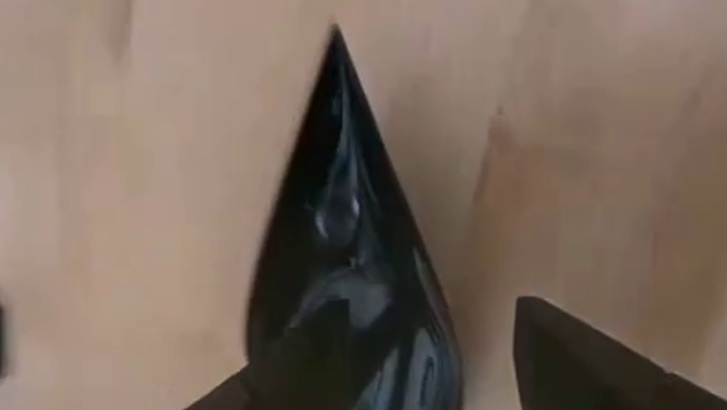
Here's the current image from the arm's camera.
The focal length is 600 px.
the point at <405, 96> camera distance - 13 cm
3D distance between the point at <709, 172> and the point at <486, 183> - 4 cm
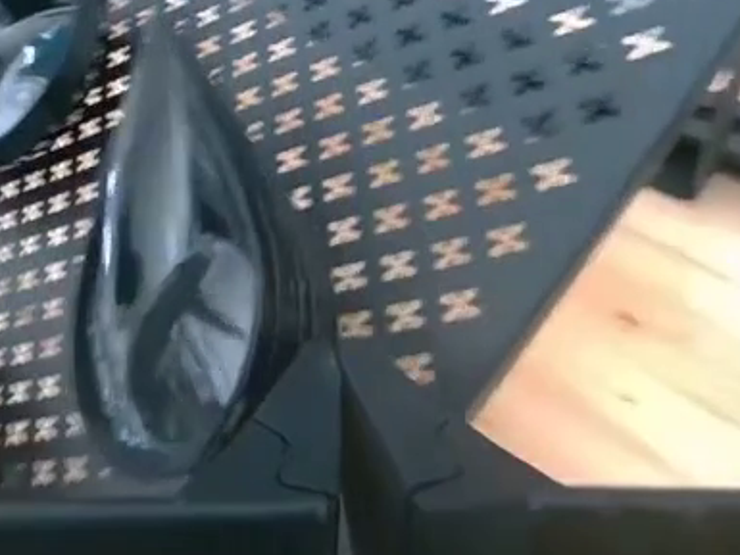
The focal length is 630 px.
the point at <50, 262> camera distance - 17 cm
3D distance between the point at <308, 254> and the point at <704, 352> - 17 cm
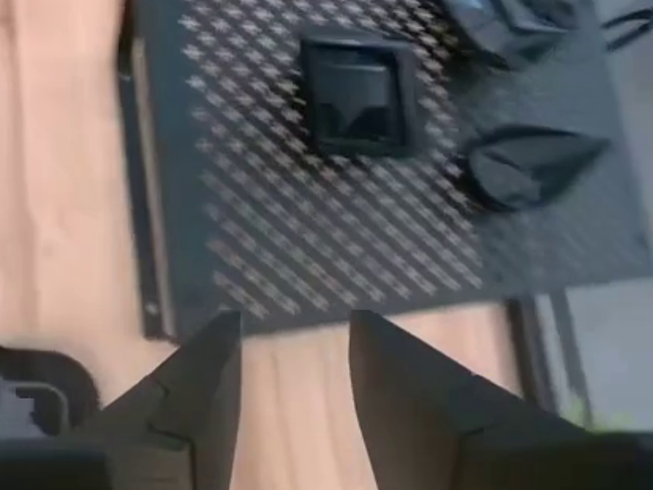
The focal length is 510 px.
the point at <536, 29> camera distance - 32 cm
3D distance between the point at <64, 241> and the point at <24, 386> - 10 cm
